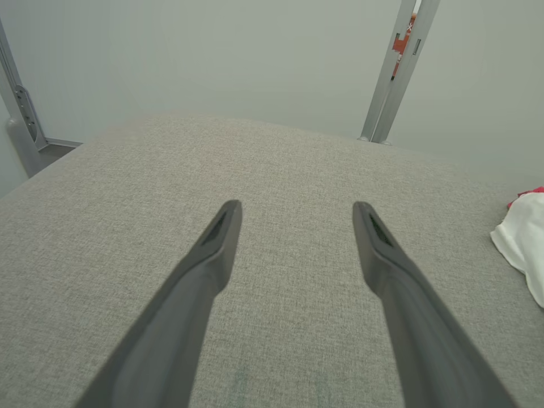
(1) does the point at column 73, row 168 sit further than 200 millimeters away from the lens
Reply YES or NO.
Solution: YES
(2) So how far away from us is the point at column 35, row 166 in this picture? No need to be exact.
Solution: Approximately 667 millimeters
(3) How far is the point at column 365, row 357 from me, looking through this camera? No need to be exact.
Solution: Approximately 180 millimeters
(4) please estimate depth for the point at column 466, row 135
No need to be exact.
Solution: Approximately 710 millimeters
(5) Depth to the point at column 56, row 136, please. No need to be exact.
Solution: Approximately 873 millimeters
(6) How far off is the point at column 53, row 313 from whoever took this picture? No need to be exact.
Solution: Approximately 187 millimeters
